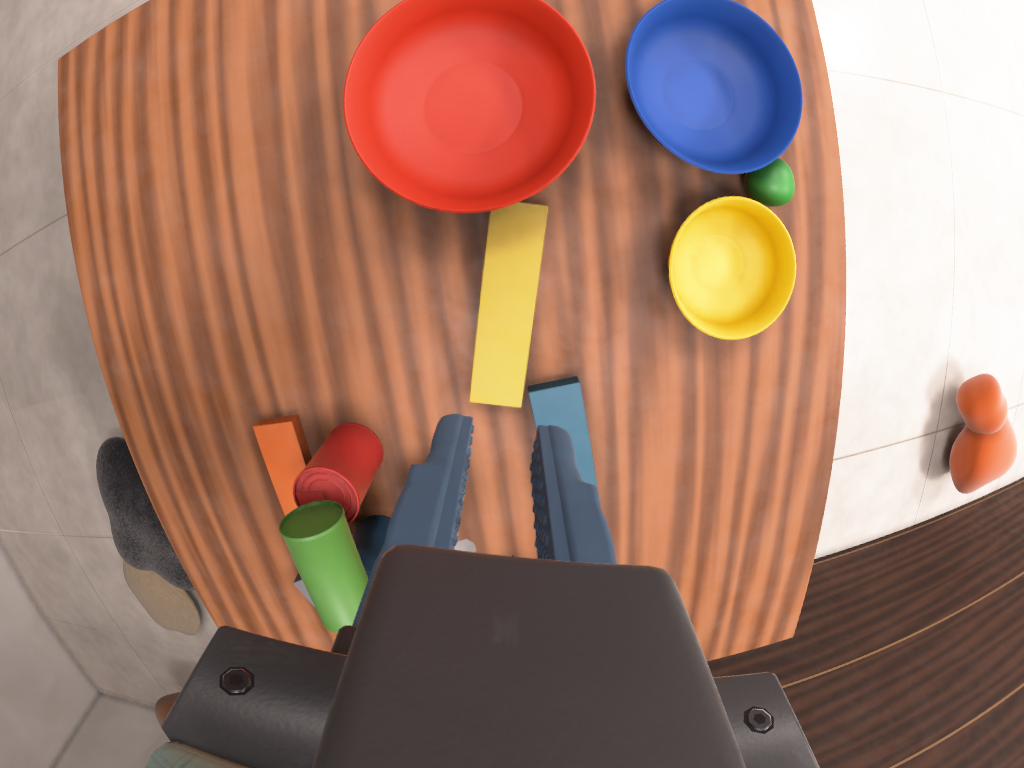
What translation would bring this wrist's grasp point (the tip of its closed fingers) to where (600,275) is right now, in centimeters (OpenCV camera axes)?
(7.7, -11.1, 23.8)

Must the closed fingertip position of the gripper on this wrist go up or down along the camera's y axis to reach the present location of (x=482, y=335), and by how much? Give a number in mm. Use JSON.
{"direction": "up", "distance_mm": 59}

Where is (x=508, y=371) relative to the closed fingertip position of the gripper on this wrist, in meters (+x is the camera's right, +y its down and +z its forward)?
(0.000, -0.030, 0.246)

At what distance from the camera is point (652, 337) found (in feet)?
1.387

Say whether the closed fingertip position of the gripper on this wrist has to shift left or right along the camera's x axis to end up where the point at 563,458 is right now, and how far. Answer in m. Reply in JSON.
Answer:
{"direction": "right", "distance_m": 0.018}

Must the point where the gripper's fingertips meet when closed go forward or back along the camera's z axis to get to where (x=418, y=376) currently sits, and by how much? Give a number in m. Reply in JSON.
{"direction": "forward", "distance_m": 0.265}

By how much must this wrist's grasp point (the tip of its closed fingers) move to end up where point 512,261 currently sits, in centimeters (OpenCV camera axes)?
(0.4, -11.7, 21.6)

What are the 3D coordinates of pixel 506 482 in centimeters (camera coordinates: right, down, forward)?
(-0.5, 9.4, 46.8)

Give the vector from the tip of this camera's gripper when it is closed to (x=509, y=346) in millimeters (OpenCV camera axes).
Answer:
(1, -51, 239)

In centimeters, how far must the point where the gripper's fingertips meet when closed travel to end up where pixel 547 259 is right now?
26.6

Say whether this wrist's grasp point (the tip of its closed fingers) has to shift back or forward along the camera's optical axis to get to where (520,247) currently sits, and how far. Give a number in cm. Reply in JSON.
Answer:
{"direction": "forward", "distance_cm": 21.3}

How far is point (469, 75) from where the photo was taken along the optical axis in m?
0.344

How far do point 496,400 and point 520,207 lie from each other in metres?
0.161

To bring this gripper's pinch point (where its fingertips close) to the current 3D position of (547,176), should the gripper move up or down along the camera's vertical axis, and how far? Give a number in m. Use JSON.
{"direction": "up", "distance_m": 0.167}

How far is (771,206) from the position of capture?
0.361 meters

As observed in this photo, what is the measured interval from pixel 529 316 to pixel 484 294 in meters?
0.040

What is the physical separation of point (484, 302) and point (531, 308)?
0.125 ft

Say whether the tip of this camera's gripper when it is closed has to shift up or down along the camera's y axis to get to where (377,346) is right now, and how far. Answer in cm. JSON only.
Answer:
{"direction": "up", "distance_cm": 5.3}

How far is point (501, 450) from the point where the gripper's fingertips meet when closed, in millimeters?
292

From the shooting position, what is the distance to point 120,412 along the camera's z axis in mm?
443
